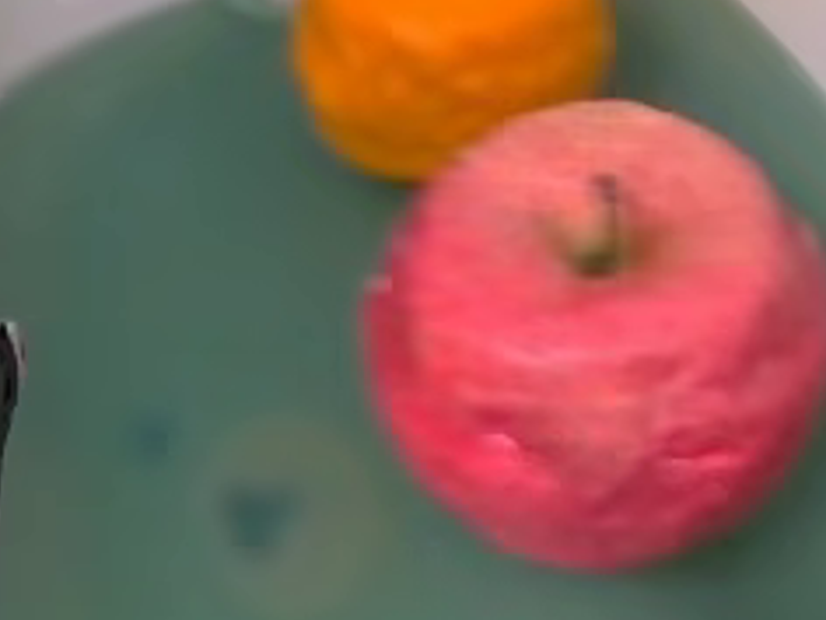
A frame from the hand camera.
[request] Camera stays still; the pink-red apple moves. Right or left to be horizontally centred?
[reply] left
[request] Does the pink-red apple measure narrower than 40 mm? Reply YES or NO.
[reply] NO
